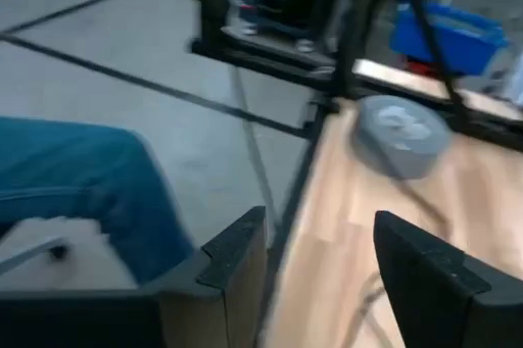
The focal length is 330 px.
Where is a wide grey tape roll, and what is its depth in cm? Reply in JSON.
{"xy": [393, 137], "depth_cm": 43.6}
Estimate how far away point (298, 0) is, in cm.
245.2
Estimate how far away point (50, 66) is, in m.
1.74
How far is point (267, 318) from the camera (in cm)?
28.6
